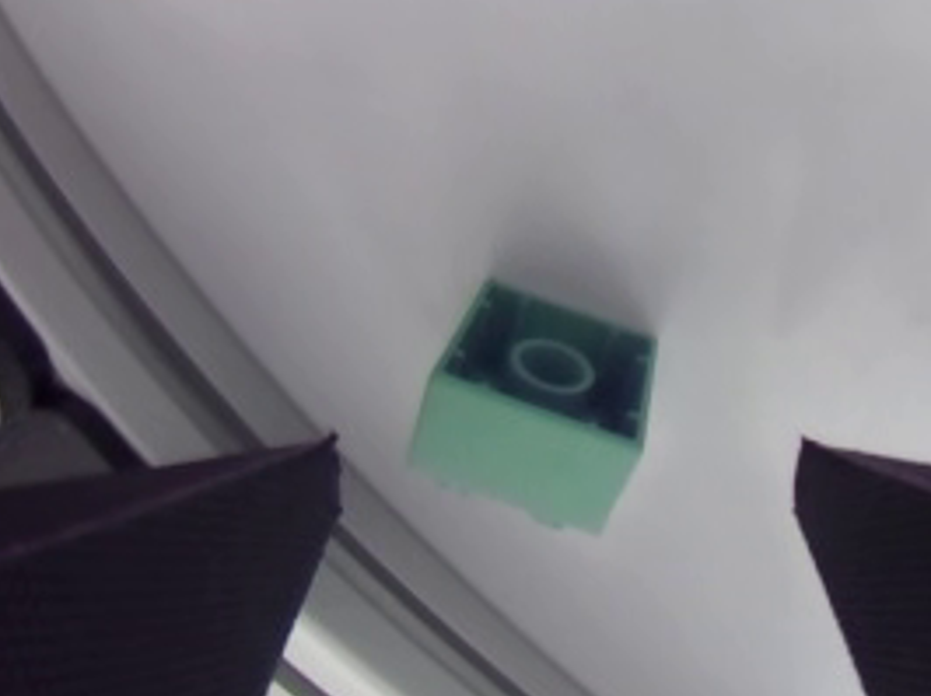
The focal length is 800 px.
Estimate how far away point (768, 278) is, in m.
0.129
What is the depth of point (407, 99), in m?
0.126
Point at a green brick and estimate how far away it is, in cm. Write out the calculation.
Location: (533, 400)
Edge pixels: (435, 373), (640, 444)
Size in pixels = √((640 - 435)² + (444 - 373)²) = 217 px
True size ≈ 3.0 cm
Depth = focal length · true size / size in pixels = 800 · 3.0 / 217 = 11.1 cm
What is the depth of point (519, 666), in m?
0.167
